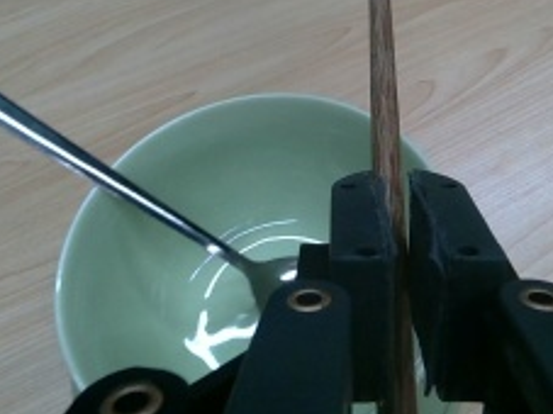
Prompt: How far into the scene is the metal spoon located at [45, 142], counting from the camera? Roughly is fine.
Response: Roughly 17 cm from the viewpoint.

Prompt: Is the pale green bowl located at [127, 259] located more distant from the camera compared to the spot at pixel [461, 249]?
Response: yes

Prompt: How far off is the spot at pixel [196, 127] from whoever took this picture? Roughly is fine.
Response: About 19 cm from the camera.

